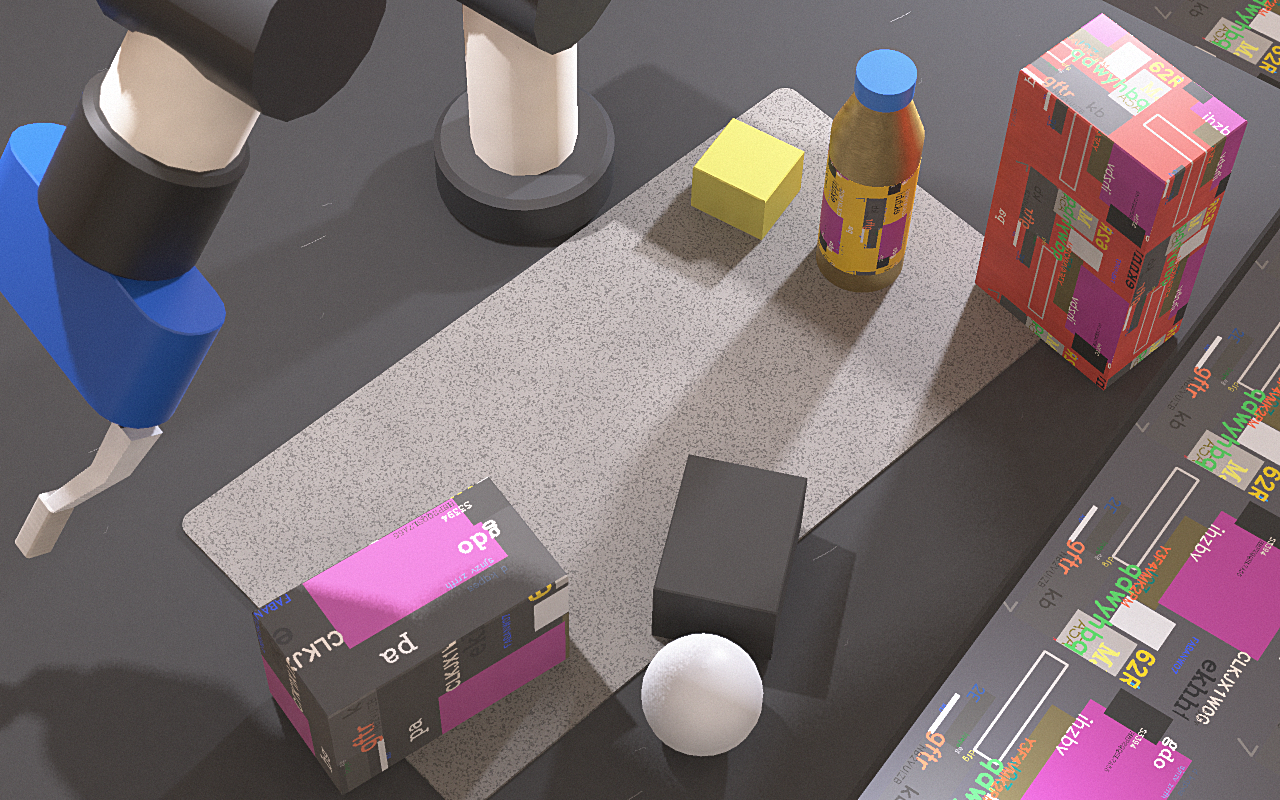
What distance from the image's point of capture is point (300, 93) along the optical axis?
0.91 meters

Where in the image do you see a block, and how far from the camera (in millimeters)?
[747,178], 1307 millimeters

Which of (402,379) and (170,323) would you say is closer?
(170,323)

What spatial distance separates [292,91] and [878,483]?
1.472ft

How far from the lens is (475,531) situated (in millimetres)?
1125

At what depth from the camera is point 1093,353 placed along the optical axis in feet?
4.13

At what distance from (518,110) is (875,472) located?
262mm

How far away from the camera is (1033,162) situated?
1206 millimetres

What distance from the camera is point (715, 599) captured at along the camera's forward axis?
1.14m

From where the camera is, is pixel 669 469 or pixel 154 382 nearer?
pixel 154 382

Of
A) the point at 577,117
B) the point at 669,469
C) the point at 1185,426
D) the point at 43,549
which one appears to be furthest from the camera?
the point at 1185,426

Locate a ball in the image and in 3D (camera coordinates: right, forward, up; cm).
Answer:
(702, 695), at (2.8, 110.8, -13.4)

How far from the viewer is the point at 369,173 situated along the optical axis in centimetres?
135.1

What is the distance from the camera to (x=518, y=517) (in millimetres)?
1130

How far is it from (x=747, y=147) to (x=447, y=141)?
162 mm

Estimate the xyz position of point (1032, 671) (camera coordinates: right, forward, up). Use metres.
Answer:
(0.324, 2.013, -0.224)

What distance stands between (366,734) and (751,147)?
0.41 metres

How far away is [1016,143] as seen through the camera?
3.964ft

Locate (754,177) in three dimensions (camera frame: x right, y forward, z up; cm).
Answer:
(6.1, 130.8, 11.9)
